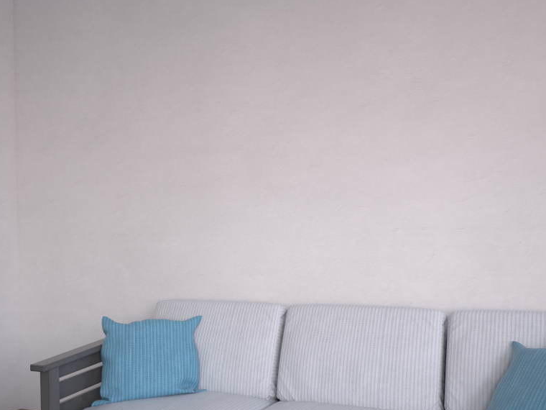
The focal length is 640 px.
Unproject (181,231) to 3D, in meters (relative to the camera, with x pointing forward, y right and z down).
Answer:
(3.13, -0.45, 0.13)

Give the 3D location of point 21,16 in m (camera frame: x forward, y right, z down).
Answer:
(3.62, -1.41, -1.05)

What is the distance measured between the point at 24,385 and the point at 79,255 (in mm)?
836

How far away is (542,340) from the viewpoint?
2178mm

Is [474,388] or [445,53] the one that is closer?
[474,388]

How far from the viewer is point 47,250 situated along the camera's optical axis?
3515 mm

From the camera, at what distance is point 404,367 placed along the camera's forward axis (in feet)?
7.67

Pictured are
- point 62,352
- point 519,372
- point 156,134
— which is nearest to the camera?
point 519,372

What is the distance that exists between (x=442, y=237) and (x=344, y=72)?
82 centimetres

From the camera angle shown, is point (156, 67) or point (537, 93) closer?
point (537, 93)

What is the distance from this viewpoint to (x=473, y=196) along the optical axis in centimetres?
252

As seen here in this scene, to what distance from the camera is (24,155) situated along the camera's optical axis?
11.8 ft

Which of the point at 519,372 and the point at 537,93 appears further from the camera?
the point at 537,93

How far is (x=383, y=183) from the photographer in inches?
106

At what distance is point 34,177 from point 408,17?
2185 mm

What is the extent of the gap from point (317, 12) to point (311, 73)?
0.87 ft

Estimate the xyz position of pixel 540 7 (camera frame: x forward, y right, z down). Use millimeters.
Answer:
(2420, 1018, -750)

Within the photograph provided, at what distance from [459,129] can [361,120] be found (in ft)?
1.37

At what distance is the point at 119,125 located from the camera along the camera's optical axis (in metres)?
3.31

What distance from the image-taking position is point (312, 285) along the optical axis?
2.82 meters

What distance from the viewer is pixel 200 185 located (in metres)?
3.08

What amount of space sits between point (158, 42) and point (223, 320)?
143 cm

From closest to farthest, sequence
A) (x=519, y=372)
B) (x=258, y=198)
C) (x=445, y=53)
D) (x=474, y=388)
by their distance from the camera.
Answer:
(x=519, y=372) → (x=474, y=388) → (x=445, y=53) → (x=258, y=198)
